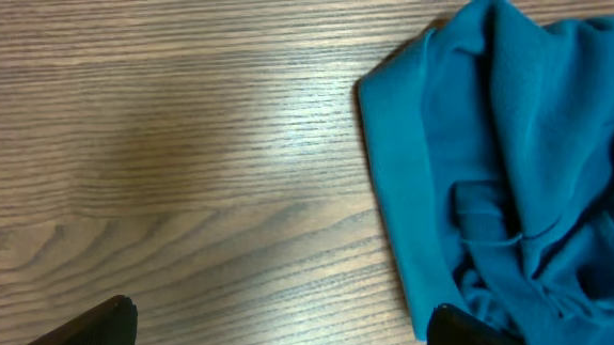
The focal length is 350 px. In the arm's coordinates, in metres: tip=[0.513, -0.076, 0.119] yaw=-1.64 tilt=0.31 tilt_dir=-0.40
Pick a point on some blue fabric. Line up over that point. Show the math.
Blue fabric: at (493, 106)
Where the gripper would land: (263, 215)
Error right in the image ≈ 0.135 m
Error up in the image ≈ 0.068 m
Image right, in the arm's axes = (cos(yaw), sin(yaw)) = (cos(-1.64), sin(-1.64)) = (-0.069, -0.998)
Image up, in the arm's axes = (-sin(yaw), cos(yaw)) = (0.998, -0.069)
Move = error right × image right + error up × image up = 0.135 × (-0.069, -0.998) + 0.068 × (0.998, -0.069) = (0.059, -0.139) m
Target = tip + move = (0.513, -0.076) + (0.059, -0.139) = (0.572, -0.215) m
Distance to move = √(0.059² + (-0.139)²) = 0.151 m
Lined up before the move (within 0.02 m)? 0.151 ≥ 0.02, so no
